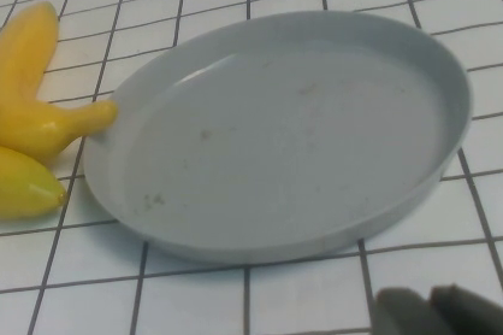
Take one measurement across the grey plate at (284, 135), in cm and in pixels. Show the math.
Physical size ~ 18.5 cm
Edge pixels: (85, 177), (471, 99)
Size in the image = sqrt((471 - 85)**2 + (177 - 99)**2) = 394 px
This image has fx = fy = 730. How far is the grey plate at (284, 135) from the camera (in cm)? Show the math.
Depth = focal length * physical size / size in the image = 730 * 18.5 / 394 = 34.3 cm
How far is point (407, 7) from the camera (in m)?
0.439
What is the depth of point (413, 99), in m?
0.363
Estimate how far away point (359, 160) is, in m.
0.344
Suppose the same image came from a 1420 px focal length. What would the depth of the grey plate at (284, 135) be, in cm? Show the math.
Depth = focal length * physical size / size in the image = 1420 * 18.5 / 394 = 66.7 cm
